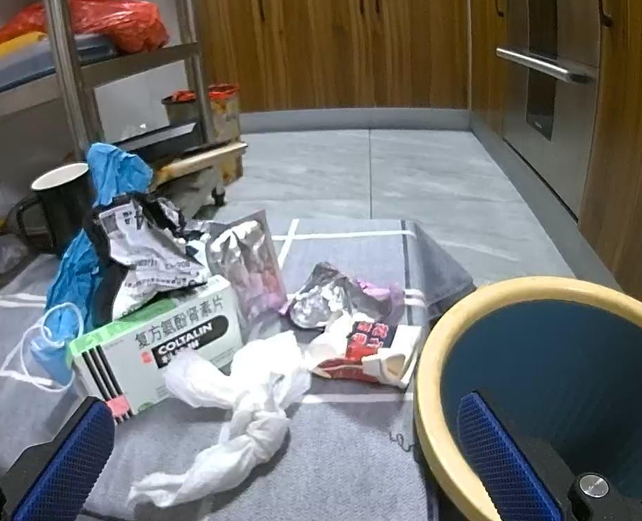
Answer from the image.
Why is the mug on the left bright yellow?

The mug on the left is actually black, not yellow.

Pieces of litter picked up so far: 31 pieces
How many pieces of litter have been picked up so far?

So far, 31 pieces of litter have been picked up.

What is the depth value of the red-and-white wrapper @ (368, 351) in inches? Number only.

11.6

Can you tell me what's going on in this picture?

A gripper is above a grey cloth on a kitchen floor strewn with crumpled wrappers, a box, a mug and a blue face mask, with an open bin to the right.

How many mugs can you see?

Just one

